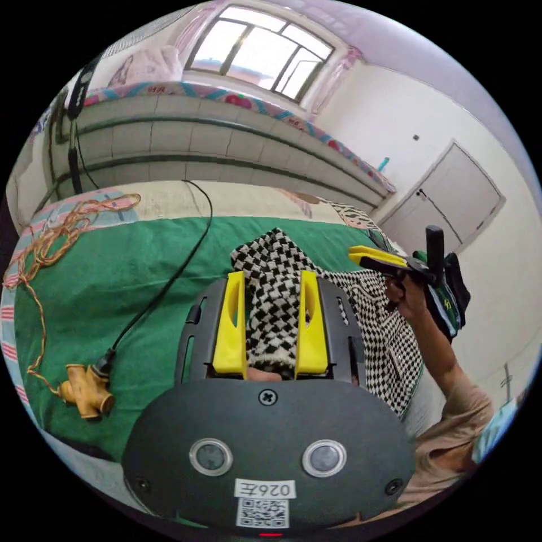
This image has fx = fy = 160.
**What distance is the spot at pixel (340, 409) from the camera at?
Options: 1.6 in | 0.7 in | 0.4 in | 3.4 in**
1.6 in

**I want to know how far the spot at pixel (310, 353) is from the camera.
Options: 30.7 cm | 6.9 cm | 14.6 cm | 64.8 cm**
6.9 cm

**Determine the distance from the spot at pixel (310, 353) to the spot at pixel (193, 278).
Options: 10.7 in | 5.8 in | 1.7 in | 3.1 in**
10.7 in

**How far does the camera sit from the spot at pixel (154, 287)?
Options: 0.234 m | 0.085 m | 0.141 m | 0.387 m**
0.234 m

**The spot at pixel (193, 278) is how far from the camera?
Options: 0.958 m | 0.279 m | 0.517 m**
0.279 m

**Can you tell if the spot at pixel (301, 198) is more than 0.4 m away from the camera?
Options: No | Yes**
Yes

